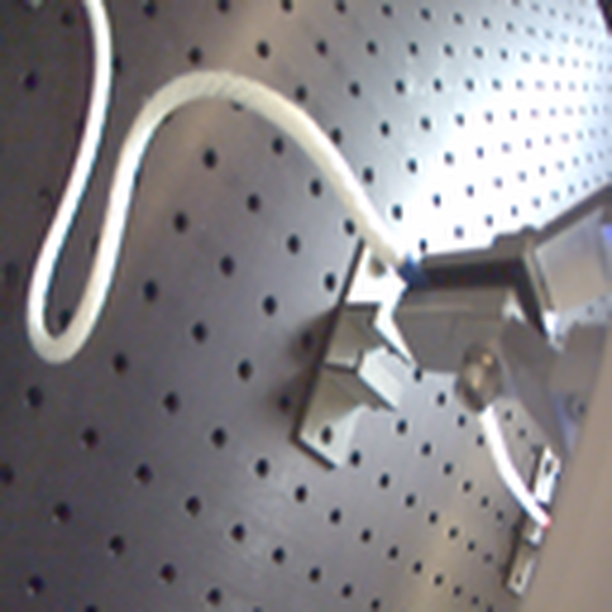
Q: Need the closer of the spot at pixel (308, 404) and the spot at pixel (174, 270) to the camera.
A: spot at pixel (174, 270)
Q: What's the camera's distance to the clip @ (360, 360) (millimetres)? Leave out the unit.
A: 216
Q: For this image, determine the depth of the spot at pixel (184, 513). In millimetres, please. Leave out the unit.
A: 197
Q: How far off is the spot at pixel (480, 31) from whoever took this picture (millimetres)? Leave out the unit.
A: 318
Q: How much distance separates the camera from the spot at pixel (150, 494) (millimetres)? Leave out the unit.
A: 188
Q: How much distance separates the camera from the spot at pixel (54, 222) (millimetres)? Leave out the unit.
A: 158
